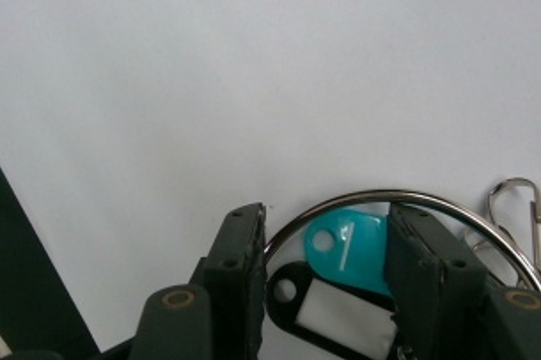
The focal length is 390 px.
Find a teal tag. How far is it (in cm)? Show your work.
Position in the image: (353, 254)
Edges: (346, 208), (346, 286)
Span in the image = 286 - 208 = 78 px
Actual span ≈ 2.3 cm
Distance from the camera = focal length * actual span / span in the image = 390 * 2.3 / 78 = 11.5 cm
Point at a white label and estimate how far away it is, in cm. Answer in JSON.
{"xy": [336, 320], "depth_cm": 11.9}
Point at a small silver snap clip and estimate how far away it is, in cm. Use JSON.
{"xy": [536, 213], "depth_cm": 11.2}
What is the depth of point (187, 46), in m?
0.127
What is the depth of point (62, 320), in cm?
20.9
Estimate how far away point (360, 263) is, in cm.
11.3
